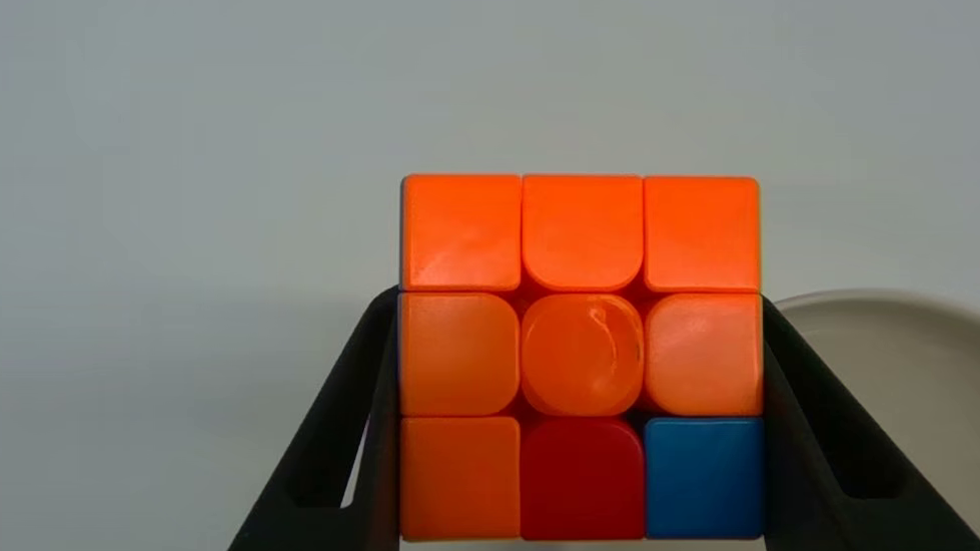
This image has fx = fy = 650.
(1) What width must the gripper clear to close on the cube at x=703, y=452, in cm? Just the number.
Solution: 1.9
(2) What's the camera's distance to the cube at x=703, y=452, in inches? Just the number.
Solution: 4.1
